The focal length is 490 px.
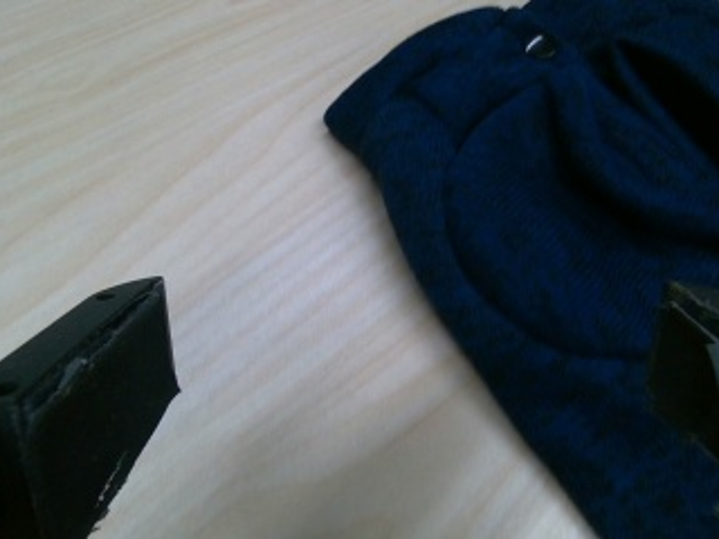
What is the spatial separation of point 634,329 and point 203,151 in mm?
148

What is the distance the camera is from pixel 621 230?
0.148 m

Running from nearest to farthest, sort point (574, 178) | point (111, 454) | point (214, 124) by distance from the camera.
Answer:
1. point (111, 454)
2. point (574, 178)
3. point (214, 124)

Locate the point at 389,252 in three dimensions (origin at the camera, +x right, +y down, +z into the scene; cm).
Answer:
(1.0, -0.5, 16.0)

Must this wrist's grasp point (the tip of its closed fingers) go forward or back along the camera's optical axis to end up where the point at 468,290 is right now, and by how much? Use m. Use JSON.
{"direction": "forward", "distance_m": 0.024}

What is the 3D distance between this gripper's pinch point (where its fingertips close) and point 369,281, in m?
0.042

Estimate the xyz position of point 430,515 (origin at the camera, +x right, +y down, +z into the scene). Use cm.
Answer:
(1.8, 6.3, 12.4)

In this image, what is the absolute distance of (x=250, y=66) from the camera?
195 millimetres

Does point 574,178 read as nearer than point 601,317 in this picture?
No

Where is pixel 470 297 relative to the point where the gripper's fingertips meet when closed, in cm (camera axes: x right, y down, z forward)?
(2.1, 0.0, 2.3)

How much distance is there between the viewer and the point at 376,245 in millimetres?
161

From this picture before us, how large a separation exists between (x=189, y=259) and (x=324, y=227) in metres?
0.044

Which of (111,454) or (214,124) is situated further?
(214,124)

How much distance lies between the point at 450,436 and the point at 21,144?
0.556ft

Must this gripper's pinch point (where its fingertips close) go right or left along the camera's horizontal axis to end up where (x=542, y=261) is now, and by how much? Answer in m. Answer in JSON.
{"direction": "right", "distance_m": 0.042}

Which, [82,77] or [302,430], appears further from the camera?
[82,77]

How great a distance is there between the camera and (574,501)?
0.129 meters

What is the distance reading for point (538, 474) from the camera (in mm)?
132

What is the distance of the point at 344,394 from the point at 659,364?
0.080 metres

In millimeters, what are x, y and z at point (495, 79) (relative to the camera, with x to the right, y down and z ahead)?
(46, -64, 164)

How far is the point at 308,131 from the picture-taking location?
18.1 centimetres

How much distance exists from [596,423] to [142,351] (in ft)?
0.375

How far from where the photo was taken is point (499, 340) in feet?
0.444

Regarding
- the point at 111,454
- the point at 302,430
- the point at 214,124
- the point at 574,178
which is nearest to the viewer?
the point at 111,454

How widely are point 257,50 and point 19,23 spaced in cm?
9.4

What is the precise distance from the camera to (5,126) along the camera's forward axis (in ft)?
0.556

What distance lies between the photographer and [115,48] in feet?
0.632
